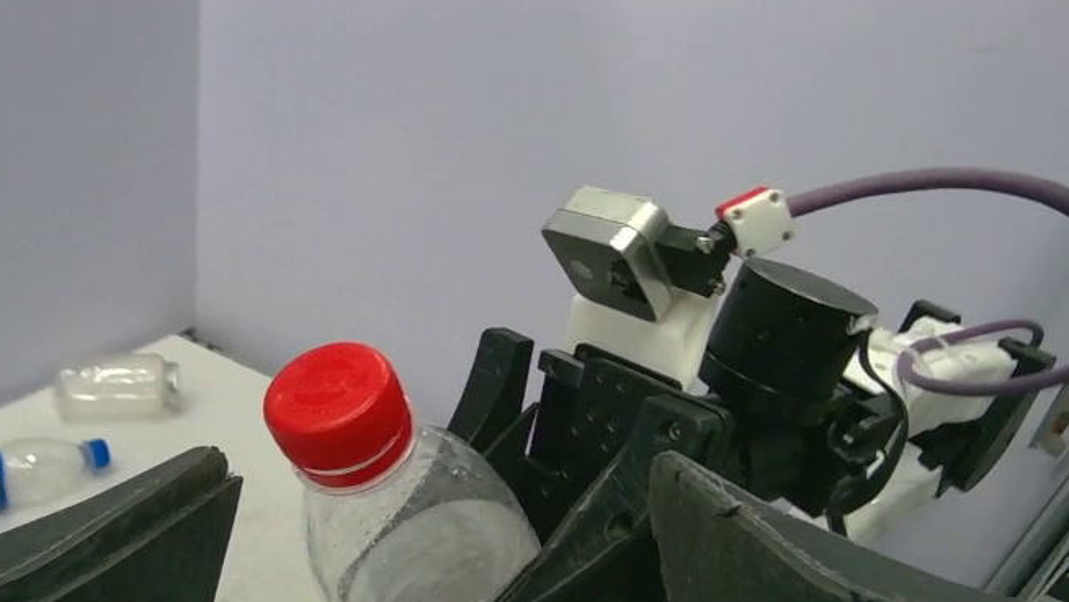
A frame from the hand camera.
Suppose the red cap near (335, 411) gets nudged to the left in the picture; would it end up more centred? no
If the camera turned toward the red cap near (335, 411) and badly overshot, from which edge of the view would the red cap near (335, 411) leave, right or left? right
